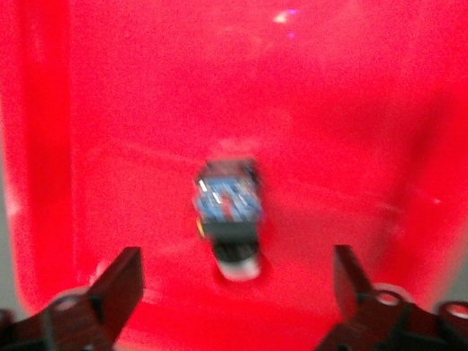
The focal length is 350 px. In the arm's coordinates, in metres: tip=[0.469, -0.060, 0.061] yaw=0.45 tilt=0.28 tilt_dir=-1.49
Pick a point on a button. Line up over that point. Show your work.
Button: at (228, 208)
Where the gripper would land: (250, 223)
Offset right in the image ≈ -0.013 m
Offset up in the image ≈ 0.011 m
Image right, in the arm's axes = (cos(yaw), sin(yaw)) = (cos(0.45), sin(0.45)) = (0.900, 0.435)
Image up, in the arm's axes = (-sin(yaw), cos(yaw)) = (-0.435, 0.900)
Move = offset right · image right + offset up · image up = -0.013 · (0.900, 0.435) + 0.011 · (-0.435, 0.900) = (-0.016, 0.004) m
Goal = tip + move = (0.469, -0.060) + (-0.016, 0.004) = (0.453, -0.056) m
Length of the move = √((-0.016)² + 0.004²) = 0.016 m
Lined up before the move (within 0.02 m)? 0.016 < 0.02, so yes
